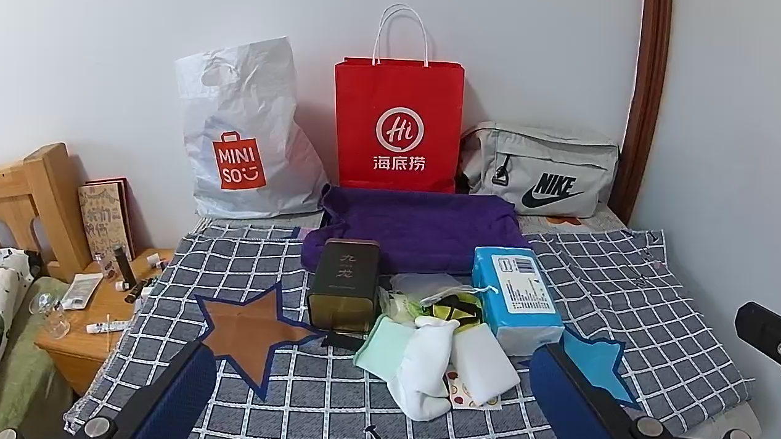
The vertical direction in the picture that takes the socks at pixel x=425, y=374 to the tissue pack at pixel x=517, y=300 is up.
Sliding the tin at pixel x=346, y=294 over to the socks at pixel x=425, y=374 would move it in the image in this vertical direction: down.
The photo shows the tissue pack at pixel x=517, y=300, relative to the tin at pixel x=346, y=294, on the right.
